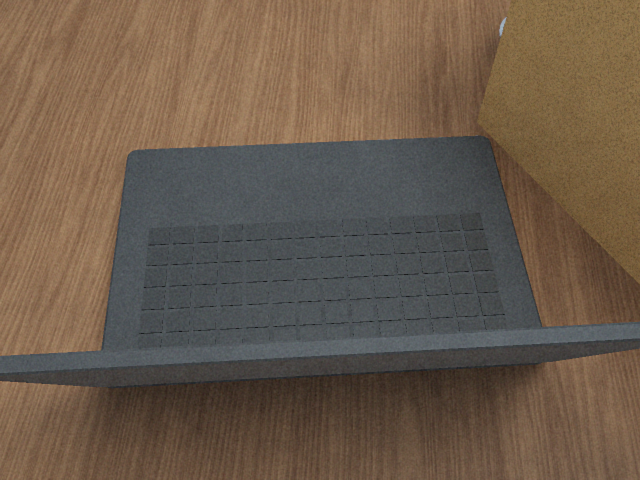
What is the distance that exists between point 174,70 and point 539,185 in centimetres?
35.8

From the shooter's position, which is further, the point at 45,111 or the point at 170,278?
the point at 45,111

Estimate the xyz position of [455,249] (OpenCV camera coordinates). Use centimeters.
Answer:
(10.5, 0.7, 51.6)

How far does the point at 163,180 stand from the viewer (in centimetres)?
55.4

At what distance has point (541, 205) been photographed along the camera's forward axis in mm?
558

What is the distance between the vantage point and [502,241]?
0.522 m

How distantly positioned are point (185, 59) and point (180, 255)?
241 mm

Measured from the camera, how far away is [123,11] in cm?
69.9

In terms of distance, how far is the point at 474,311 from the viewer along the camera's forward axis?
485mm

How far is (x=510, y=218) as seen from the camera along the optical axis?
53.5cm

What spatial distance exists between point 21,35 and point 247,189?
0.320 m

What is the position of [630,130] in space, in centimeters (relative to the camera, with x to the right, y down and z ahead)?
(21.3, -7.5, 45.8)

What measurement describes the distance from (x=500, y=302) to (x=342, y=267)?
119mm

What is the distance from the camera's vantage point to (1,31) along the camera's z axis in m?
0.679

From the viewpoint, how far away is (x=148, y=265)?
0.506 m

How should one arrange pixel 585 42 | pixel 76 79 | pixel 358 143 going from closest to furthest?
pixel 585 42, pixel 358 143, pixel 76 79

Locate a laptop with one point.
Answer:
[315, 269]

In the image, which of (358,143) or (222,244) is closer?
(222,244)
